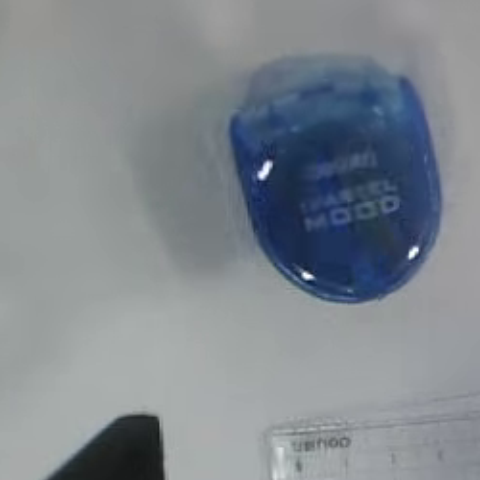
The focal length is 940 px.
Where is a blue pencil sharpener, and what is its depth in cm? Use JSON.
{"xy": [333, 148], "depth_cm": 16.7}
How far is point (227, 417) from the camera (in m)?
0.193
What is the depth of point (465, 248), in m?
0.193
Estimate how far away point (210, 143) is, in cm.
18.2
